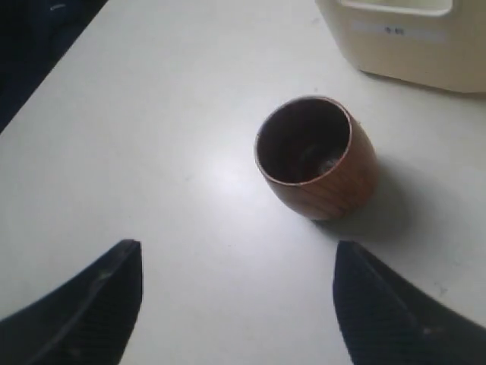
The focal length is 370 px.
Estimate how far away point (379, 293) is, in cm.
8.8
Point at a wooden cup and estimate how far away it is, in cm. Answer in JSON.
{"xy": [316, 157], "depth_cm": 29.6}
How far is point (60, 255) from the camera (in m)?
0.419
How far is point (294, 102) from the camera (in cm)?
25.5
